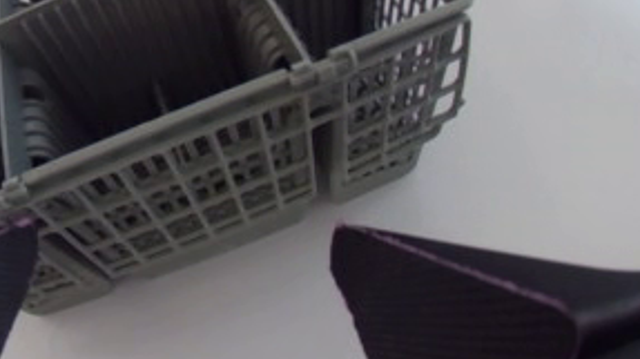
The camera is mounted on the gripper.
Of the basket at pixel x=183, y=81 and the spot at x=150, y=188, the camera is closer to the spot at x=150, y=188.
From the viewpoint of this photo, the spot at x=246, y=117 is 14 centimetres away.
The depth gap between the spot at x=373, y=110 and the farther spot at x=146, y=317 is 4 centimetres.
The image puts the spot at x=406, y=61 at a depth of 17 centimetres.
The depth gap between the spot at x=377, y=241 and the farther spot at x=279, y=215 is 12 centimetres.
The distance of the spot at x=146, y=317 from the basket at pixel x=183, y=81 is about 11 centimetres.
